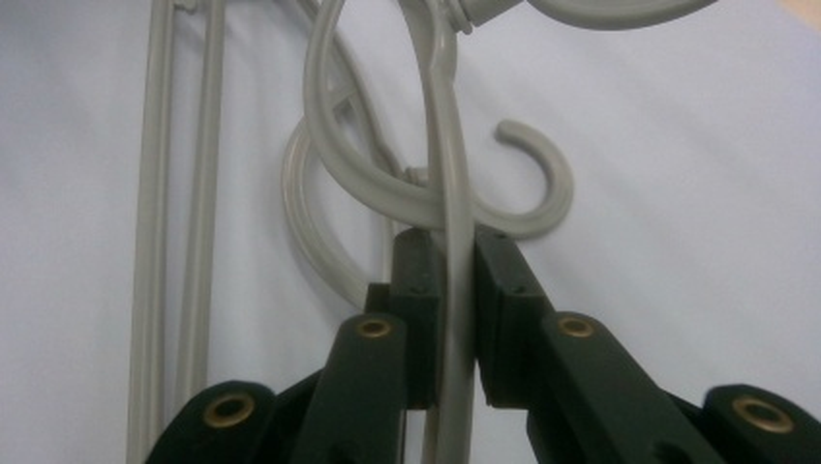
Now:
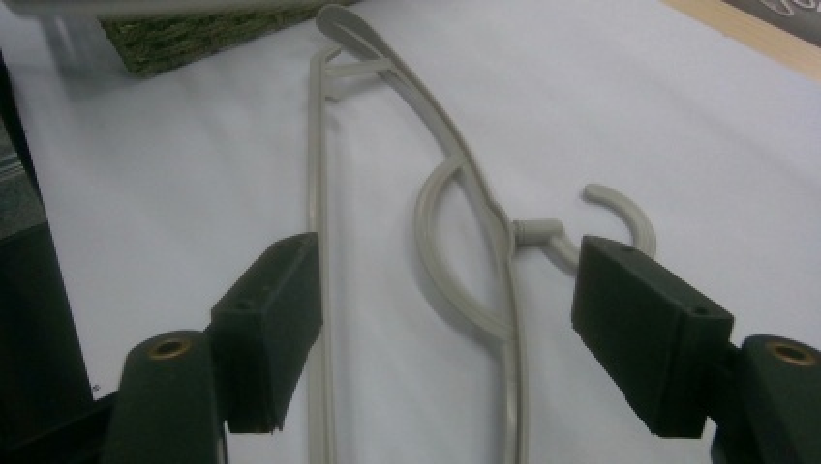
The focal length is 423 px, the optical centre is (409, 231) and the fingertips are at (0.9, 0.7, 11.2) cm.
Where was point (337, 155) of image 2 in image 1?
[195, 77]
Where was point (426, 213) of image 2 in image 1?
[302, 160]
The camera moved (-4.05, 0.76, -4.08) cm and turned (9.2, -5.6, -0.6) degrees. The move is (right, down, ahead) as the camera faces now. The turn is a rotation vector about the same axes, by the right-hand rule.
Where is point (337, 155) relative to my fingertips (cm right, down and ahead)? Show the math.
In image 1: (195, 77)
Lens distortion: small
Corrected for the turn = (195, 77) rotated by (-9.2, 5.6, 0.6) degrees = (254, 153)
Shift in x = 254 − 337 = -83 px
Pixels from centre = 254 − 409 = -155 px
Depth = (focal length × move right − pixels from centre × move ahead) / shift = (423 × (-4.05) − (-155) × (-4.08)) / (-83) = (-1713.15 − 632.4) / (-83) = -2345.55 / (-83) = 28.3 cm
Right of the camera = (x − centre x) × depth / focal length = (337 − 409) × 28.3 / 423 = -4.8 cm
Down from the camera = (y − centre y) × depth / focal length = (155 − 231) × 28.3 / 423 = -5.1 cm
From the fingertips = (right, down, depth) − fingertips = (-4.8, -5.1, 28.3) − (0.9, 0.7, 11.2) = (-5.7, -5.8, 17.1) cm
If I closed now, would that point be between the fingertips? no
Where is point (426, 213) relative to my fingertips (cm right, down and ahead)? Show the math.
In image 1: (302, 160)
Lens distortion: small
Corrected for the turn = (302, 160) rotated by (-9.2, 5.6, 0.6) degrees = (347, 228)
Shift in x = 347 − 426 = -79 px
Pixels from centre = 347 − 409 = -62 px
Depth = (focal length × move right − pixels from centre × move ahead) / shift = (423 × (-4.05) − (-62) × (-4.08)) / (-79) = (-1713.15 − 252.96) / (-79) = -1966.11 / (-79) = 24.9 cm
Right of the camera = (x − centre x) × depth / focal length = (426 − 409) × 24.9 / 423 = 1.0 cm
Down from the camera = (y − centre y) × depth / focal length = (213 − 231) × 24.9 / 423 = -1.1 cm
From the fingertips = (right, down, depth) − fingertips = (1.0, -1.1, 24.9) − (0.9, 0.7, 11.2) = (0.1, -1.8, 13.7) cm
If I closed now, would that point be between the fingertips? no
